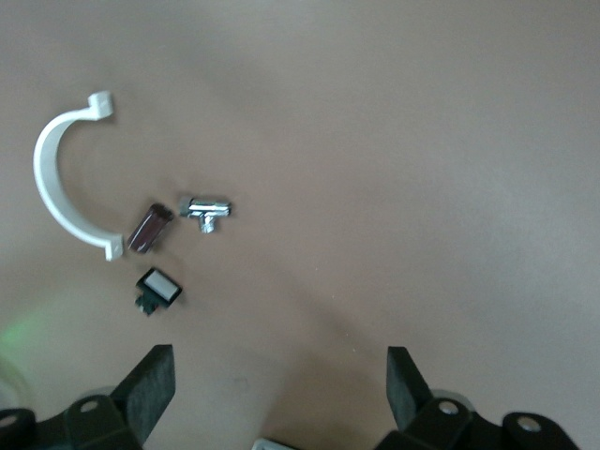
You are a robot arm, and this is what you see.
The distance from the camera to the point at 324,437 minus the distance to the point at 254,67 comes out to 171mm.
Looking at the point at 556,41 and the point at 153,268, what sits nearer the lens is the point at 556,41.
Measured from the camera, the point at 377,237 is 423mm away.
Relative to the camera, the point at 125,256 sits at a depth of 478mm.
The camera sees the point at 576,416 at a depth of 475mm.
Measured point to point, the point at 125,256 and the point at 377,237 are 327mm apart.
The point at 324,437 and the point at 254,67 are 520mm apart.
